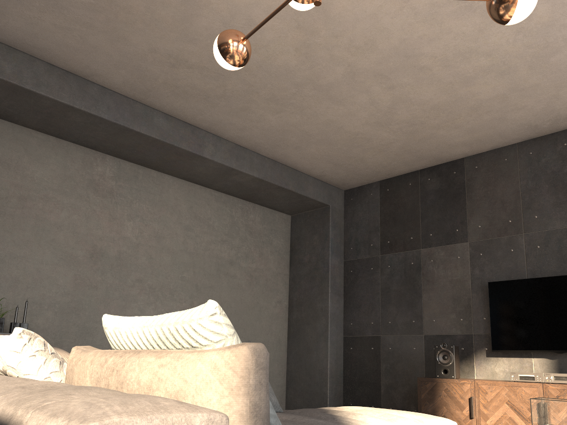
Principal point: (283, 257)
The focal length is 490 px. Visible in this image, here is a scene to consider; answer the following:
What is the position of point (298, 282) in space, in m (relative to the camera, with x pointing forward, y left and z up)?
(6.80, -0.21, -0.35)

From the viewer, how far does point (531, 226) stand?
5022 mm

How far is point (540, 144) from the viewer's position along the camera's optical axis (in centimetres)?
510

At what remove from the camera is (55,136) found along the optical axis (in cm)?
480

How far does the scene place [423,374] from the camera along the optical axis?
220 inches

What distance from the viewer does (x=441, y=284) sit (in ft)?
18.4

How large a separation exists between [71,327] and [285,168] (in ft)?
10.00

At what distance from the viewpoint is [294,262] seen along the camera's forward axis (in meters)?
6.92

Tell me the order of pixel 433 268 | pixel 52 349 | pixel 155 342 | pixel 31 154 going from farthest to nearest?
pixel 433 268, pixel 31 154, pixel 52 349, pixel 155 342

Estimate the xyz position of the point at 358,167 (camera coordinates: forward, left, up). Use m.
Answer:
(6.07, -0.93, 1.12)

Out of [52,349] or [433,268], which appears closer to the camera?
[52,349]

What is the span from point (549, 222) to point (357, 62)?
2582mm

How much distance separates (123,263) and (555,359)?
14.4ft

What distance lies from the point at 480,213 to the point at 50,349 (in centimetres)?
493

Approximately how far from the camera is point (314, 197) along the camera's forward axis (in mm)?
6404

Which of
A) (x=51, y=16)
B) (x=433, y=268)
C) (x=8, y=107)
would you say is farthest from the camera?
(x=433, y=268)

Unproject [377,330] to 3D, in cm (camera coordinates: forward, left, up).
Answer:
(611, -117, -91)

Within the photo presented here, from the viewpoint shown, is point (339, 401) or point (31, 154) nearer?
point (31, 154)

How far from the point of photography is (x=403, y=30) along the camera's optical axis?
357cm

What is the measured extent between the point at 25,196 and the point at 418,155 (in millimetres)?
4172

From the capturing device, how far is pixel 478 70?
4.02 m

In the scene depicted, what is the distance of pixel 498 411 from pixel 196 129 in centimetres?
403
